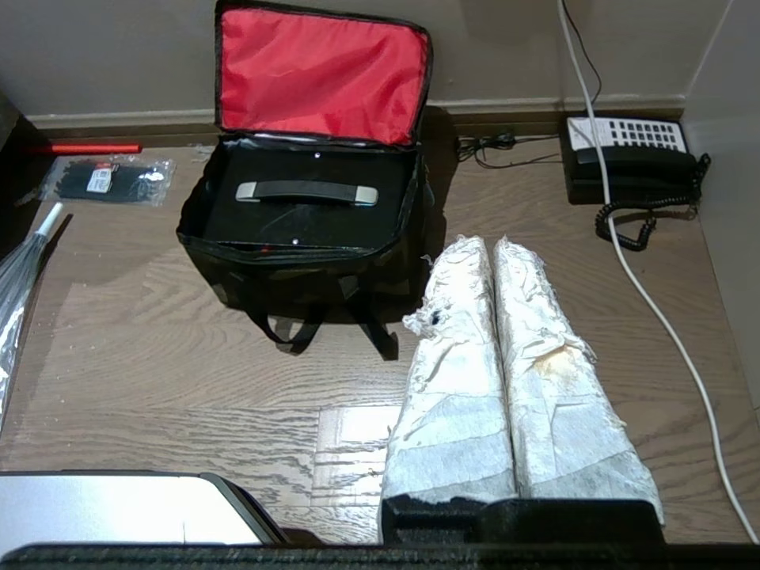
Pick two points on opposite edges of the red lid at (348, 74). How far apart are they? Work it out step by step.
True span ≈ 31.1 cm
Endpoints: (218, 63), (428, 82)
Apparent span = sqrt((428 - 218)^2 + (82 - 63)^2) = 211 px
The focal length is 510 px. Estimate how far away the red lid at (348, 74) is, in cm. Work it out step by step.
Distance from the camera = focal length * true span / apparent span = 510 * 31.1 / 211 = 75.2 cm
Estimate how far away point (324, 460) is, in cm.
69.2
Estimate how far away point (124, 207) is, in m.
0.900
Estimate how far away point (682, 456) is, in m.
0.685
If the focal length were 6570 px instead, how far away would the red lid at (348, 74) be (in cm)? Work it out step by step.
Distance from the camera = focal length * true span / apparent span = 6570 * 31.1 / 211 = 968.4 cm
